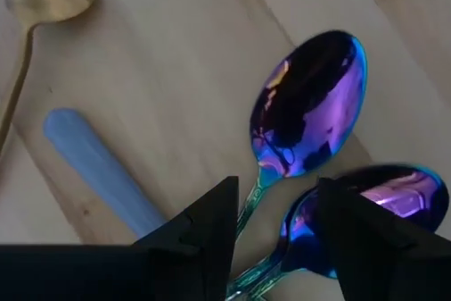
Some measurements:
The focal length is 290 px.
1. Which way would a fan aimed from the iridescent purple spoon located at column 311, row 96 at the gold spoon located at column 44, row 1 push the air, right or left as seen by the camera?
left
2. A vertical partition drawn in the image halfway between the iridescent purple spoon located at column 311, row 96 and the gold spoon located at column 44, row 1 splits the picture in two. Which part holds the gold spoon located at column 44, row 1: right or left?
left
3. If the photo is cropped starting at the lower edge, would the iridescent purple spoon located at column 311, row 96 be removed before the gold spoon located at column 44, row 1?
yes
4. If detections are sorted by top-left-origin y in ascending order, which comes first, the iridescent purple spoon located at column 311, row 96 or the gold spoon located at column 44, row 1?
the gold spoon
